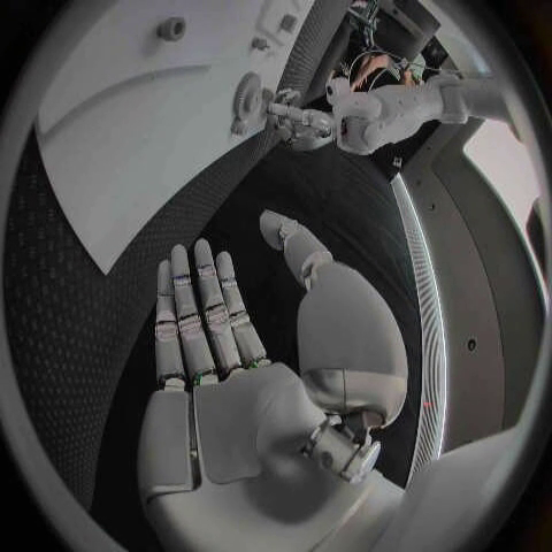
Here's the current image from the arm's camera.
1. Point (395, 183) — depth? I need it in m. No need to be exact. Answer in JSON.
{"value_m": 2.1}
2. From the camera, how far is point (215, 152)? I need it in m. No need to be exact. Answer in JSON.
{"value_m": 0.2}
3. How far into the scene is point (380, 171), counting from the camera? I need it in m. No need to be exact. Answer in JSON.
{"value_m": 2.1}
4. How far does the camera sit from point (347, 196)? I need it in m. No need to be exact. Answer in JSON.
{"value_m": 1.3}
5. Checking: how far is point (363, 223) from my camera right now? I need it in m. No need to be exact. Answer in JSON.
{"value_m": 1.3}
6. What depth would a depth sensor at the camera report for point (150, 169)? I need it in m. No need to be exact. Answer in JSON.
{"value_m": 0.1}
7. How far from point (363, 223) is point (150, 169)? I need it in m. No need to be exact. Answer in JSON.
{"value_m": 1.5}
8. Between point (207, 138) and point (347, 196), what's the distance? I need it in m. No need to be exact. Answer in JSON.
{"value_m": 1.5}
